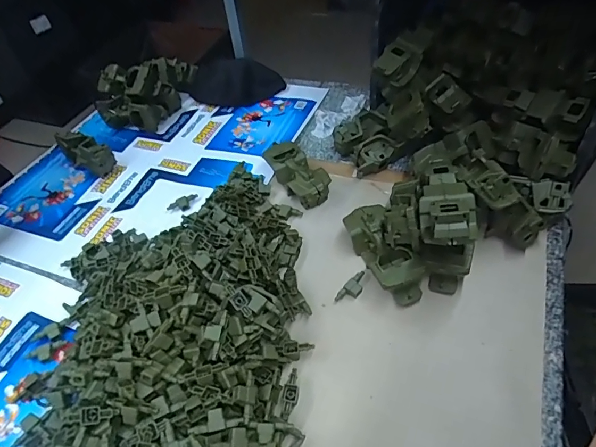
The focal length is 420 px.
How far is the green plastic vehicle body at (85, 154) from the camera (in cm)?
95.0
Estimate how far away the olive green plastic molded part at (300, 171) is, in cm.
85.8
